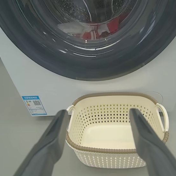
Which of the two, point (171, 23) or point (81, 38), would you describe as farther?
point (81, 38)

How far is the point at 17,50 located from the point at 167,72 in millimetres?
449

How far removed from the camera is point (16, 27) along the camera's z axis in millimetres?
396

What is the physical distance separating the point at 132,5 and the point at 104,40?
112 millimetres

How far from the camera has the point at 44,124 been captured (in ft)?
2.12

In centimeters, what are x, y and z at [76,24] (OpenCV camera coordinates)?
(-3.3, -18.6, 46.9)

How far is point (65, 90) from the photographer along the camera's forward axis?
21.51 inches

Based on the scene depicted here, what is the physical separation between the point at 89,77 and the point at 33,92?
0.23 meters

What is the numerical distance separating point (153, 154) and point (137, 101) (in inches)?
19.10

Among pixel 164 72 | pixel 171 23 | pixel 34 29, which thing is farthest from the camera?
pixel 164 72

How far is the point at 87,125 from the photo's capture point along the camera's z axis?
585 millimetres

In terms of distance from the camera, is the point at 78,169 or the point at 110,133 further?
the point at 110,133

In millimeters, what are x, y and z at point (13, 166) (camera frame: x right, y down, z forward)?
(-247, 260, 513)

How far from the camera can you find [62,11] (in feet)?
1.48

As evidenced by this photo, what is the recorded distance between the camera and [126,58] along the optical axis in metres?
0.41

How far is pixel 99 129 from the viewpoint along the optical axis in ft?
1.93

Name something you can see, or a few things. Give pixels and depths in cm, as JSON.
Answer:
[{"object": "clothes", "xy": [109, 27], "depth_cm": 45.6}, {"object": "washing machine door", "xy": [45, 54], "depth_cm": 42.6}]

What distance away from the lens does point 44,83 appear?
53.2 centimetres
